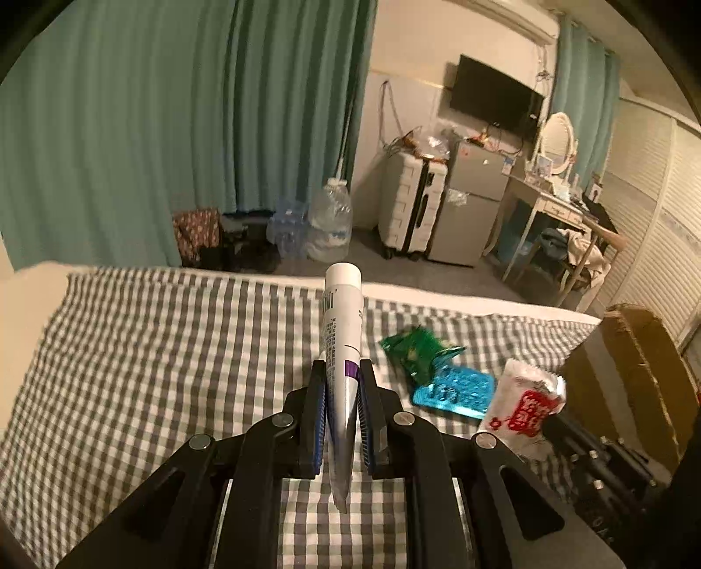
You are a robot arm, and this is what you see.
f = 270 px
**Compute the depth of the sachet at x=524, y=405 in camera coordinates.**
In camera coordinates, the sachet at x=524, y=405 has a depth of 0.130 m.

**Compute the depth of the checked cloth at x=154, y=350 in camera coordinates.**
In camera coordinates, the checked cloth at x=154, y=350 has a depth of 0.252 m.

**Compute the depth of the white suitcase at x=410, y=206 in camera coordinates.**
In camera coordinates, the white suitcase at x=410, y=206 has a depth of 1.424 m.

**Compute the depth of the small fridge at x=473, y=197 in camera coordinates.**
In camera coordinates, the small fridge at x=473, y=197 has a depth of 1.378 m.

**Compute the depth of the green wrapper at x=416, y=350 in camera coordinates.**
In camera coordinates, the green wrapper at x=416, y=350 has a depth of 0.270 m.

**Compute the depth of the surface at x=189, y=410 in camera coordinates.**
In camera coordinates, the surface at x=189, y=410 has a depth of 0.215 m.

